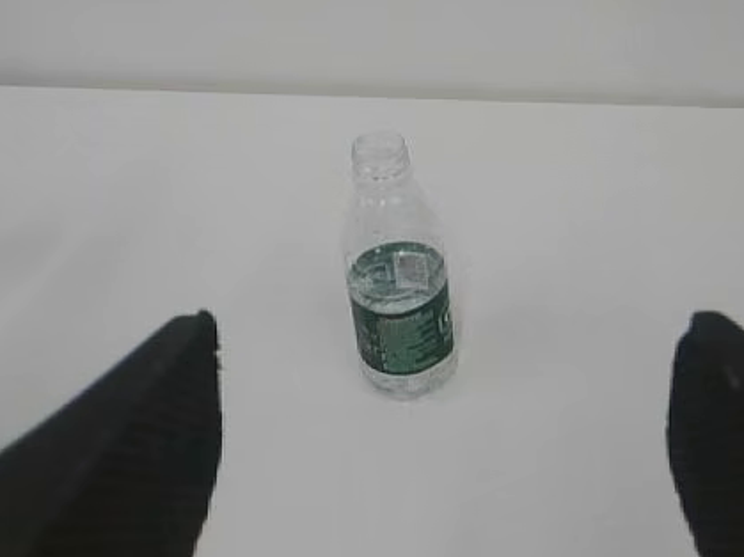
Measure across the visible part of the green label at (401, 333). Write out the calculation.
True span ≈ 5.6 cm
Edge pixels: (357, 341), (452, 325)
Span in the image = √((452 − 357)² + (341 − 325)²) = 96 px
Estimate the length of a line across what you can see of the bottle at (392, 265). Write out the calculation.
True span ≈ 5.5 cm
Edge pixels: (347, 271), (444, 259)
Span in the image = √((444 − 347)² + (271 − 259)²) = 98 px
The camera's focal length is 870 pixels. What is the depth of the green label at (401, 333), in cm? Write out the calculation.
Distance from the camera = focal length × true span / span in the image = 870 × 5.6 / 96 = 50.8 cm
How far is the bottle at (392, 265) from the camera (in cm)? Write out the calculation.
Distance from the camera = focal length × true span / span in the image = 870 × 5.5 / 98 = 48.8 cm
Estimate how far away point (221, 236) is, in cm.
65.4
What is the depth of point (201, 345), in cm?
10.8
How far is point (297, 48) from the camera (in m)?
0.796
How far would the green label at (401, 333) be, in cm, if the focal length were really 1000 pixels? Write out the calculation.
Distance from the camera = focal length × true span / span in the image = 1000 × 5.6 / 96 = 58.3 cm
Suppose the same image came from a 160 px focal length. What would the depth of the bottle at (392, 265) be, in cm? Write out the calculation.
Distance from the camera = focal length × true span / span in the image = 160 × 5.5 / 98 = 9.0 cm
